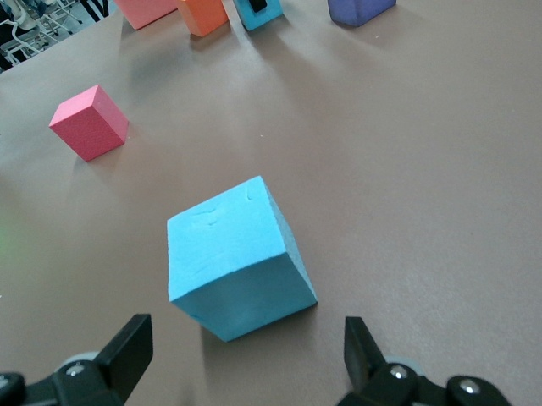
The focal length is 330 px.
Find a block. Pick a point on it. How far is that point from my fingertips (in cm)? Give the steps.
Where the fingertips would meet: at (251, 323), depth ≈ 16.4 cm
Block: at (240, 278), depth ≈ 16.1 cm
Forward = object depth − fingertip depth = 16.1 − 16.4 = -0.3 cm
Right of the fingertips ≈ -0.5 cm
Down from the fingertips ≈ -2.3 cm
Total distance = √(forward² + right² + down²) = √((-0.3)² + (-0.5)² + (-2.3)²) = 2.4 cm
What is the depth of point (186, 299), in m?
0.161
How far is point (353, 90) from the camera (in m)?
0.320
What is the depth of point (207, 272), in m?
0.162
